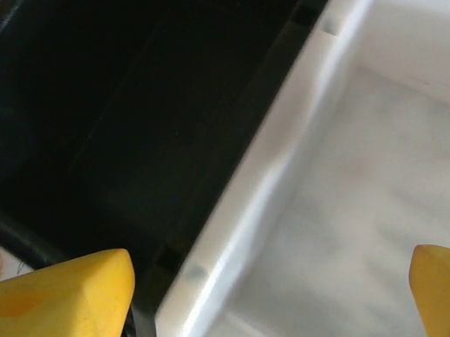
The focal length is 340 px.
For someone behind the camera facing the same way, is the black bin at (145, 84) on their left-hand side?
(A) no
(B) yes
B
Which half, top or bottom, does the white bin at (404, 189) occupy after the frame is given a three-quarter turn clockwise?
(A) top
(B) bottom
A
